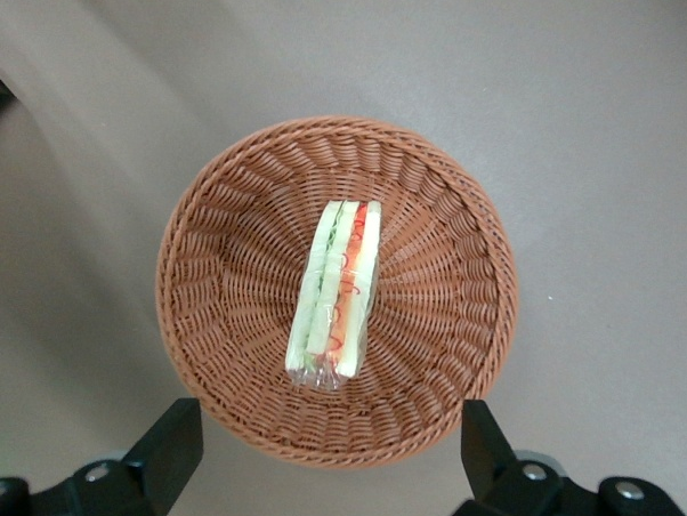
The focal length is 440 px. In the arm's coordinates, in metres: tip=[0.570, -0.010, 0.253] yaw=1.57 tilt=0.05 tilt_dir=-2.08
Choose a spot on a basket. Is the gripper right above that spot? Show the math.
Basket: pixel (451, 327)
Spot straight below the gripper: (358, 310)
Offset right in the picture ≈ 0.077 m
Offset up in the picture ≈ -0.039 m
Picture right, in the arm's axes = (cos(yaw), sin(yaw)) = (cos(1.57), sin(1.57)) = (0.001, 1.000)
Picture up, in the arm's axes = (-sin(yaw), cos(yaw)) = (-1.000, 0.001)
Move = offset right × picture right + offset up × picture up = 0.077 × (0.001, 1.000) + (-0.039) × (-1.000, 0.001) = (0.039, 0.077) m
Goal = tip + move = (0.570, -0.010) + (0.039, 0.077) = (0.609, 0.067) m
Distance to move = √(0.039² + 0.077²) = 0.086 m
Lined up (within 0.02 m)? 0.086 ≥ 0.02, so no
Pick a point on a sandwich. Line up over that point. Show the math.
Sandwich: pixel (336, 295)
Spot straight below the gripper: (358, 310)
Offset right in the picture ≈ -0.016 m
Offset up in the picture ≈ 0.009 m
Picture right, in the arm's axes = (cos(yaw), sin(yaw)) = (cos(1.57), sin(1.57)) = (0.001, 1.000)
Picture up, in the arm's axes = (-sin(yaw), cos(yaw)) = (-1.000, 0.001)
Move = offset right × picture right + offset up × picture up = -0.016 × (0.001, 1.000) + 0.009 × (-1.000, 0.001) = (-0.009, -0.016) m
Goal = tip + move = (0.570, -0.010) + (-0.009, -0.016) = (0.561, -0.026) m
Distance to move = √((-0.009)² + (-0.016)²) = 0.018 m
Already lined up (within 0.02 m)? 0.018 < 0.02, so yes
